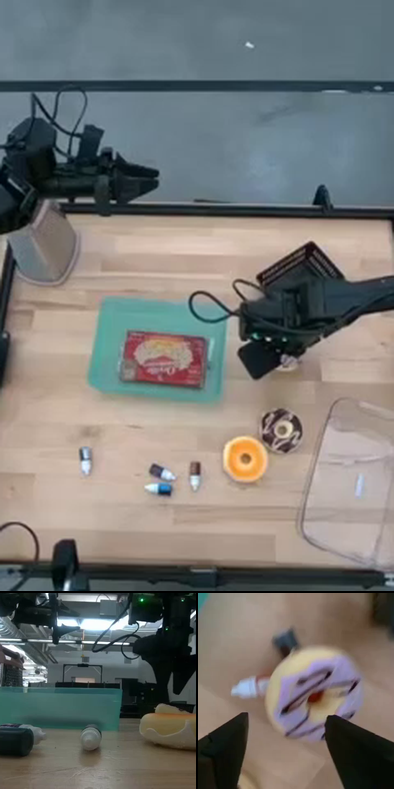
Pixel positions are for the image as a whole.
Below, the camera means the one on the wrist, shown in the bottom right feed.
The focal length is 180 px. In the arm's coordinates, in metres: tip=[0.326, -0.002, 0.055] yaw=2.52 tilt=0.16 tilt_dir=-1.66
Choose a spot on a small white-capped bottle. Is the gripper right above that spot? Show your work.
Small white-capped bottle: pixel (252, 686)
Spot straight below the gripper: (287, 708)
Offset right in the image ≈ -0.032 m
Offset up in the image ≈ 0.008 m
Image right, in the arm's axes = (cos(yaw), sin(yaw)) = (cos(2.52), sin(2.52)) = (-0.813, 0.582)
Image up, in the arm's axes = (-sin(yaw), cos(yaw)) = (-0.582, -0.813)
Move = offset right * image right + offset up * image up = -0.032 * (-0.813, 0.582) + 0.008 * (-0.582, -0.813) = (0.021, -0.025) m
New position = tip + move = (0.326, -0.002) + (0.021, -0.025) = (0.347, -0.027) m
Length of the move = sqrt(0.021^2 + (-0.025)^2) = 0.033 m
Lined up (within 0.02 m)? 0.033 >= 0.02, so no
